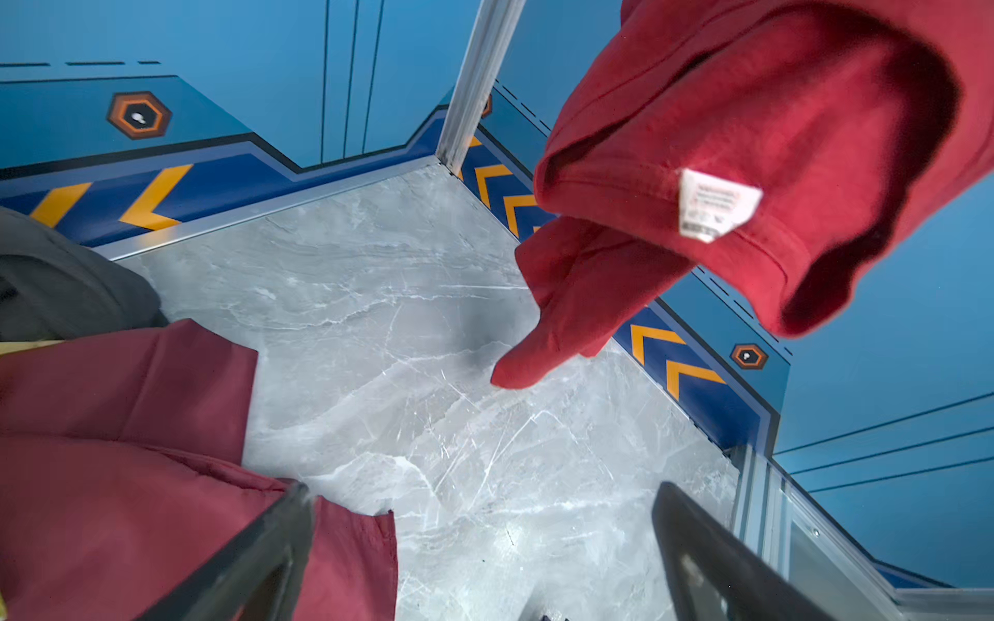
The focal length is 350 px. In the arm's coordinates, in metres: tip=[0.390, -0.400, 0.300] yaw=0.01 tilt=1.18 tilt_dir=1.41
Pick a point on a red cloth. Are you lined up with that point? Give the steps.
Red cloth: pixel (826, 104)
Where the gripper would land if lowered straight down: (360, 569)
Error right in the image ≈ 0.097 m
Error up in the image ≈ 0.112 m
Image right, in the arm's axes = (cos(yaw), sin(yaw)) = (cos(0.01), sin(0.01)) = (1.000, 0.010)
Image up, in the arm's axes = (-sin(yaw), cos(yaw)) = (-0.010, 1.000)
Move = error right · image right + error up · image up = 0.097 · (1.000, 0.010) + 0.112 · (-0.010, 1.000) = (0.096, 0.113) m
Goal = tip + move = (0.390, -0.400) + (0.096, 0.113) = (0.486, -0.287) m
Length of the move = √(0.096² + 0.113²) = 0.148 m
Lined up (within 0.02 m)? 0.148 ≥ 0.02, so no
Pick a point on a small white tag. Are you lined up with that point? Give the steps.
Small white tag: pixel (719, 203)
Where the gripper would land if lowered straight down: (360, 569)
Error right in the image ≈ 0.077 m
Error up in the image ≈ 0.093 m
Image right, in the arm's axes = (cos(yaw), sin(yaw)) = (cos(0.01), sin(0.01)) = (1.000, 0.010)
Image up, in the arm's axes = (-sin(yaw), cos(yaw)) = (-0.010, 1.000)
Move = error right · image right + error up · image up = 0.077 · (1.000, 0.010) + 0.093 · (-0.010, 1.000) = (0.076, 0.094) m
Goal = tip + move = (0.390, -0.400) + (0.076, 0.094) = (0.466, -0.306) m
Length of the move = √(0.076² + 0.094²) = 0.121 m
Lined up (within 0.02 m)? 0.121 ≥ 0.02, so no
